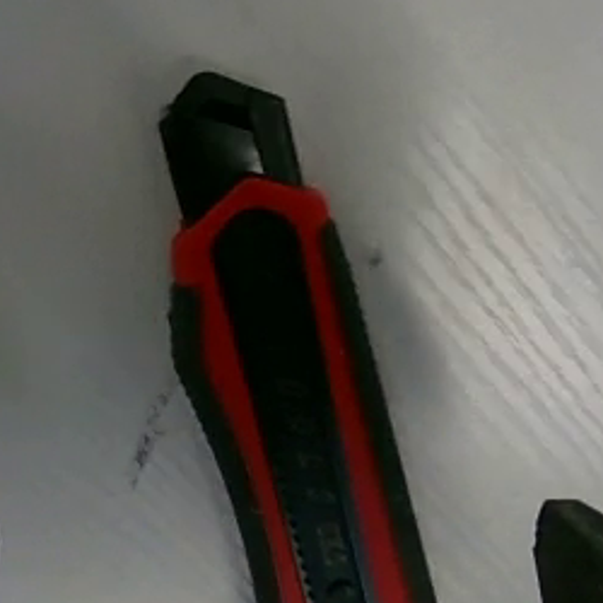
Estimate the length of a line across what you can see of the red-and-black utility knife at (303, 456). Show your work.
Real size ≈ 3.0 cm
Opposite edges: (222, 475), (391, 436)
Apparent size = √((391 - 222)² + (475 - 436)²) = 173 px
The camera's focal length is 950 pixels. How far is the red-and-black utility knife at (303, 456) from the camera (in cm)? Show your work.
Depth = focal length × real size / apparent size = 950 × 3.0 / 173 = 16.5 cm
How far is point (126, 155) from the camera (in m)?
0.155
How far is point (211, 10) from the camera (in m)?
0.149
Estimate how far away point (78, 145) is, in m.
0.154
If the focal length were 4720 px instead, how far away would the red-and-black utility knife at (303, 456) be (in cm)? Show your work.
Depth = focal length × real size / apparent size = 4720 × 3.0 / 173 = 81.8 cm
